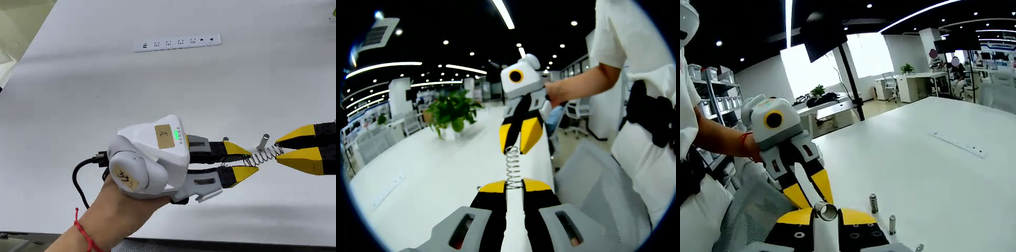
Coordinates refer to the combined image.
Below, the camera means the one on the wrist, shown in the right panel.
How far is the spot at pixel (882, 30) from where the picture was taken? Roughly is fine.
473 centimeters.
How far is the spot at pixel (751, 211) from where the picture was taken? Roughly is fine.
25 centimeters.
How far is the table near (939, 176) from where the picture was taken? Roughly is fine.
34 centimeters.
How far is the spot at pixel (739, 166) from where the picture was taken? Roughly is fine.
80 centimeters.
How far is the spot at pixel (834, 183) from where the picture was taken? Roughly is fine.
44 centimeters.
